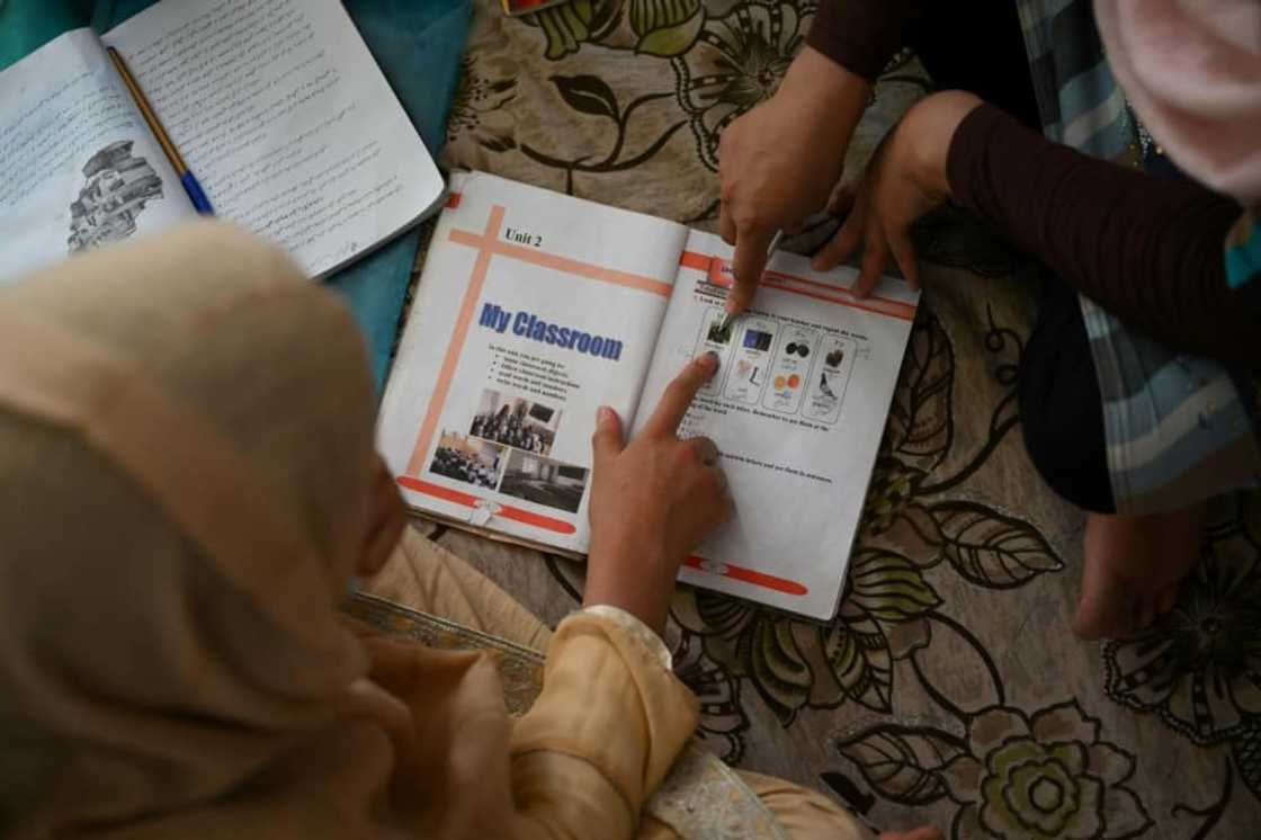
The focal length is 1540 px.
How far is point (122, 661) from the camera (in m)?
0.649
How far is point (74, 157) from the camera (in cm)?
111.1
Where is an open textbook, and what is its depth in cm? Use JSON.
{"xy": [620, 347], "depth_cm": 111.1}
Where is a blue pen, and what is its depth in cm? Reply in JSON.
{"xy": [163, 137], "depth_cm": 113.6}
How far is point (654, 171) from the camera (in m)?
1.149
